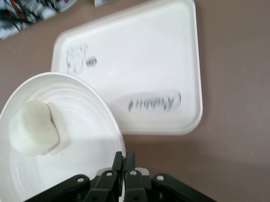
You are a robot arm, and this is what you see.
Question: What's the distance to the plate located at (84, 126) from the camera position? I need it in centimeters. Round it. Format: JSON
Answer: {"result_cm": 19}

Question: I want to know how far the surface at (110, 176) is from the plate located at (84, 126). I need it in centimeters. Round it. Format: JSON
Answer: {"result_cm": 9}

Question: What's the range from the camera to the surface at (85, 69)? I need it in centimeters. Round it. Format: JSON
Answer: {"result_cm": 32}

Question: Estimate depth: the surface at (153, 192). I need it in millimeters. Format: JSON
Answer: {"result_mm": 107}

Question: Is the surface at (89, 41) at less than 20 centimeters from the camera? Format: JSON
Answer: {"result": false}

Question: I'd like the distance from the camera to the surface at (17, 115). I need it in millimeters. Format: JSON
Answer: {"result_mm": 187}

